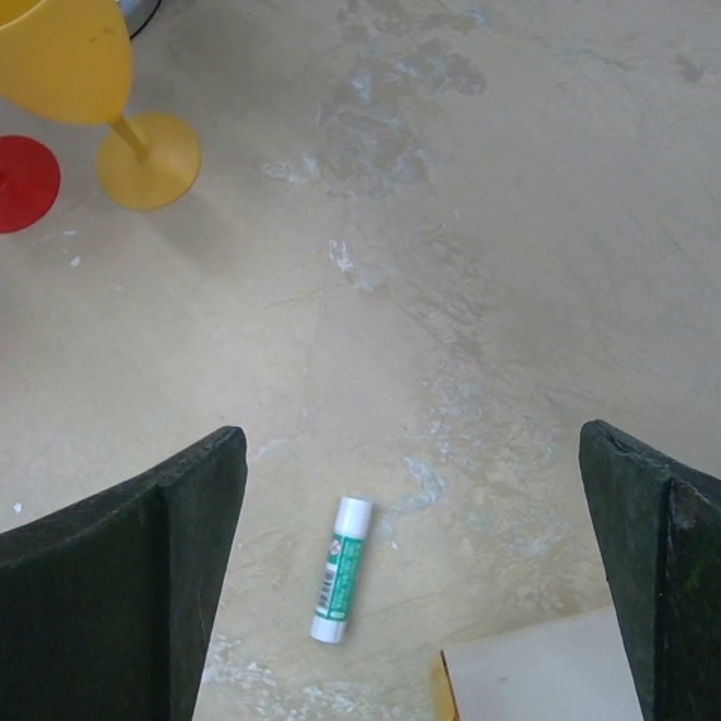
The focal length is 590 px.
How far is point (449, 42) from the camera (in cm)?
43.3
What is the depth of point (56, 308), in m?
0.395
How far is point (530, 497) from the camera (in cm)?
36.7
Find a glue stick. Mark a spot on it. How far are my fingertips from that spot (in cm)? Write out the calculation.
Where the fingertips would meet: pixel (406, 431), depth ≈ 15.0 cm
Glue stick: pixel (338, 570), depth ≈ 34.1 cm
Ahead = object depth - fingertip depth = 34.1 - 15.0 = 19.1 cm
Right of the fingertips ≈ -4.1 cm
Down from the fingertips ≈ 10.1 cm
Total distance = √(ahead² + right² + down²) = √(19.1² + (-4.1)² + 10.1²) = 22.0 cm
